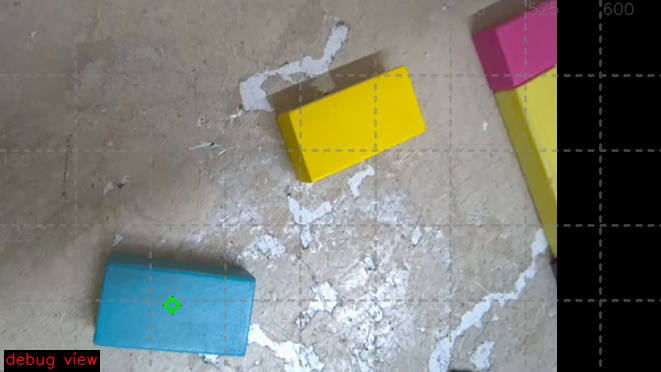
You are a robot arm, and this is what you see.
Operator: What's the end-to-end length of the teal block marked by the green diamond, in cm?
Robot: 5.9 cm.
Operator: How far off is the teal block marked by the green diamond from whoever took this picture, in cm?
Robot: 16.8 cm.
